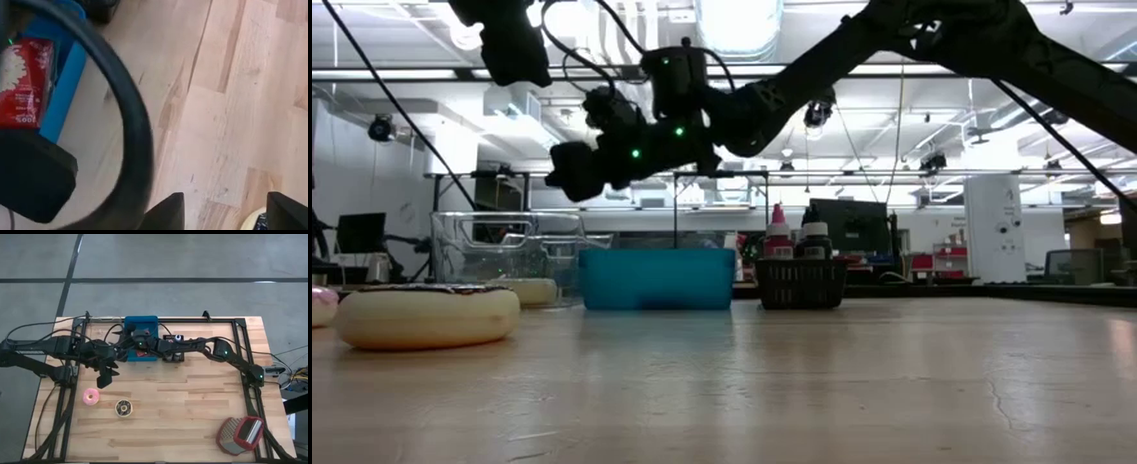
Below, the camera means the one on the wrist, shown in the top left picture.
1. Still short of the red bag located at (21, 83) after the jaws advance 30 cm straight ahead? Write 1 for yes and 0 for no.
0
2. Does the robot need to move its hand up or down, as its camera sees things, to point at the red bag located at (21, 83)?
up
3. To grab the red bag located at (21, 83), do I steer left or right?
left
